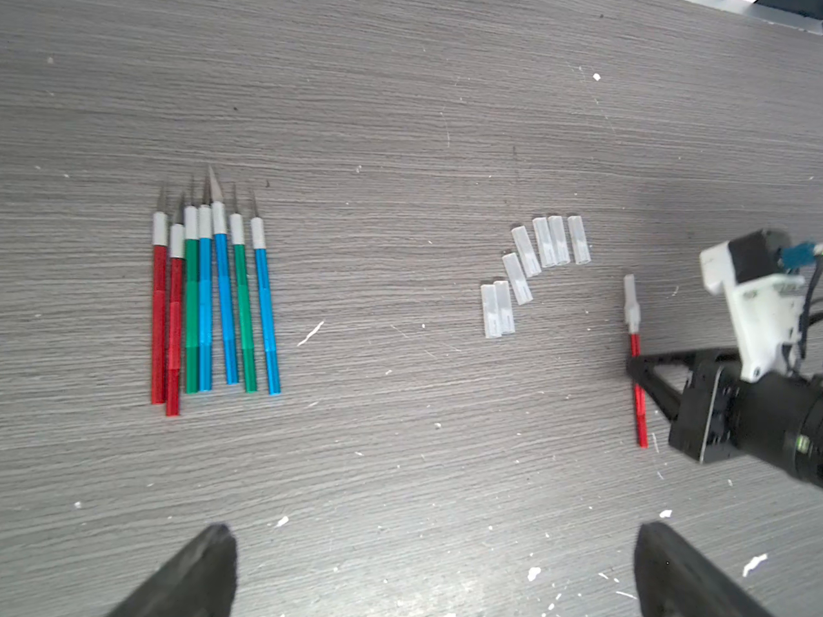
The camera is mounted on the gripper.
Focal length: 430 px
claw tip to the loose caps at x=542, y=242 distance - 31 centimetres
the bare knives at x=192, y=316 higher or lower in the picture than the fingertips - higher
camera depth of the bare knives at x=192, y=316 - 28 centimetres
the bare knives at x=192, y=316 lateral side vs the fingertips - left
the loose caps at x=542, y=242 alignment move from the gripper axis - right by 10 centimetres, then down by 3 centimetres
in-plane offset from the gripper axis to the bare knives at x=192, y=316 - left by 15 centimetres, then down by 4 centimetres
